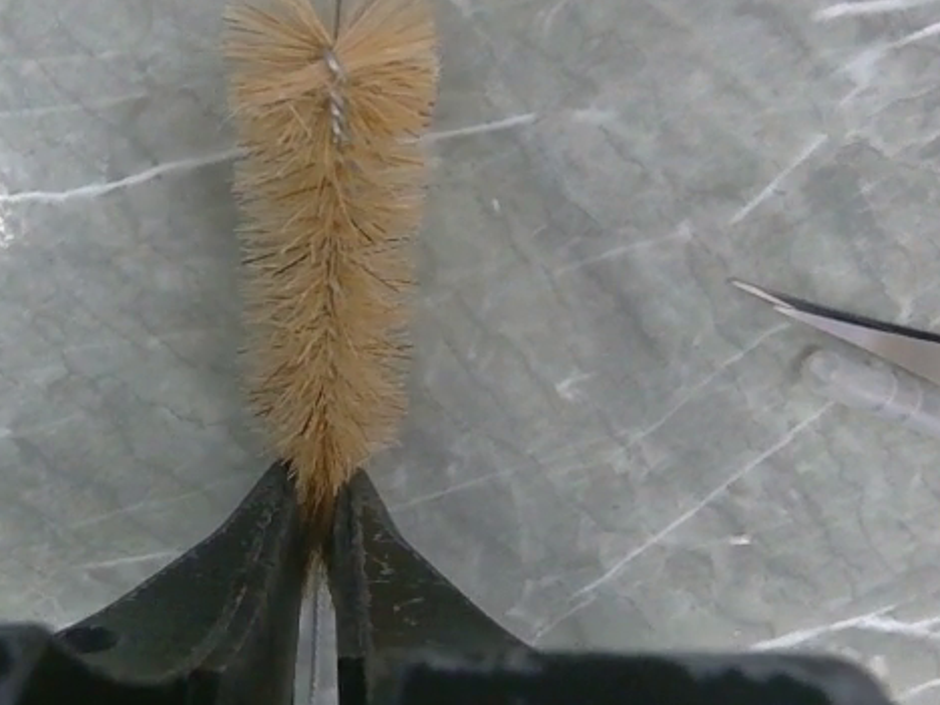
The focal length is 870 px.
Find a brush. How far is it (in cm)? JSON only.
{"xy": [332, 73], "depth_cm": 12.5}
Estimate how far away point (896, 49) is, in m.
0.142
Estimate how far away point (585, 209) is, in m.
0.145
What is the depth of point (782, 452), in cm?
17.2
